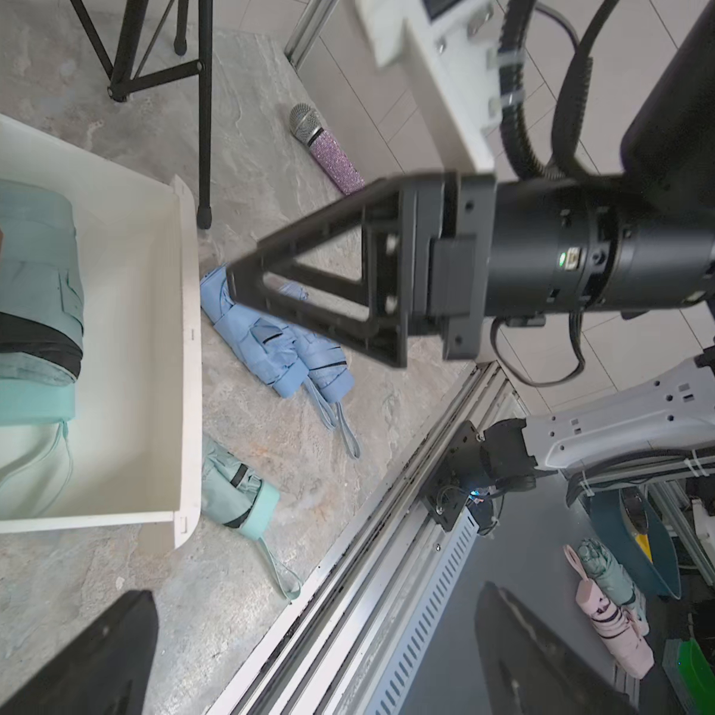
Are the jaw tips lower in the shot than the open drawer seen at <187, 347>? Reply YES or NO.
YES.

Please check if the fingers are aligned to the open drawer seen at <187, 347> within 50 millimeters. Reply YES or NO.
NO

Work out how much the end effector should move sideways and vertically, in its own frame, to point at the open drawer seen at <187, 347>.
It's 4 inches to the left and 1 inch down.

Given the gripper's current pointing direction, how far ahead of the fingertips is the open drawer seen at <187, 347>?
Something like 8 inches.

